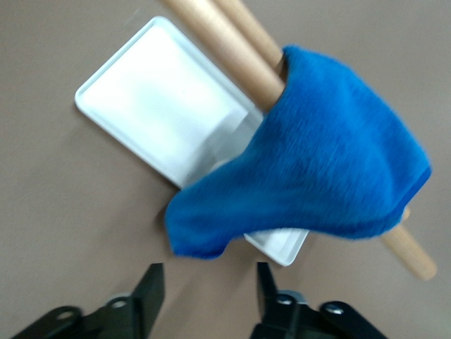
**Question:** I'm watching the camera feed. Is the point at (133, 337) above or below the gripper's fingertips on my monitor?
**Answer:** below

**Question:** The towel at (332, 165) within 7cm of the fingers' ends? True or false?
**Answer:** false

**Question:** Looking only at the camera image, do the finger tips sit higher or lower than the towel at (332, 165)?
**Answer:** lower

